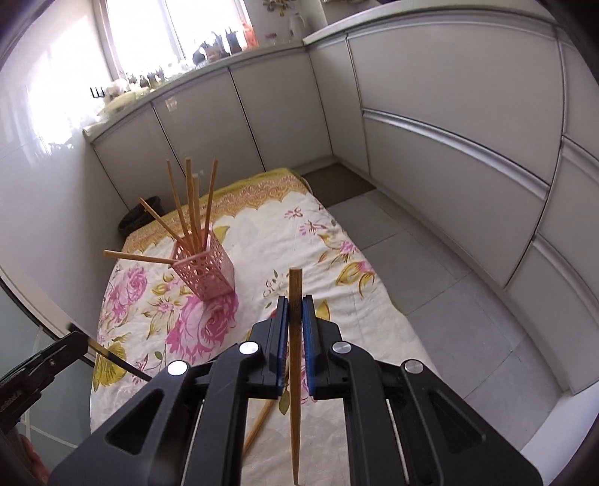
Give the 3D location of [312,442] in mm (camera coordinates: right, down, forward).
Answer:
(19, 213, 185)

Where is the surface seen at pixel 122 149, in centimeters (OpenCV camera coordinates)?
(-87.3, -49.4, 84.6)

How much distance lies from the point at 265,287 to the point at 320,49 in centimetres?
104.2

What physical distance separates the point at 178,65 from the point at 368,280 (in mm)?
1797

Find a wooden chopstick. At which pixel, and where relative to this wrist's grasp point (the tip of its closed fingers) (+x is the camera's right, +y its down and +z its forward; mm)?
(295,374), offset (-1, 42, -1)

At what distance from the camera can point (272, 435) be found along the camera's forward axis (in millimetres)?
199

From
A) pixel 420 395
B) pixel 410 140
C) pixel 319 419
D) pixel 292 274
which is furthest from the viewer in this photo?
pixel 410 140

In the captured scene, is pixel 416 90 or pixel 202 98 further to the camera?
pixel 202 98

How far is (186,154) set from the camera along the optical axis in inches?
39.48

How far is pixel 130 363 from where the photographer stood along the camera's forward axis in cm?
30.5

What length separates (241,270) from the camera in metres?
0.419

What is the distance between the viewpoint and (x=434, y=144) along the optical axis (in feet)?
1.674

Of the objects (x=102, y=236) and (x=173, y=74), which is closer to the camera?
(x=102, y=236)

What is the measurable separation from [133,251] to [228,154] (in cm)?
71.5

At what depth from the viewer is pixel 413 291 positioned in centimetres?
62.4

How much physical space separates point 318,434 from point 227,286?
0.889 feet

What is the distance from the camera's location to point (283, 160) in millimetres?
1206

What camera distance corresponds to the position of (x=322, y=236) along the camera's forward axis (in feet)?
1.401
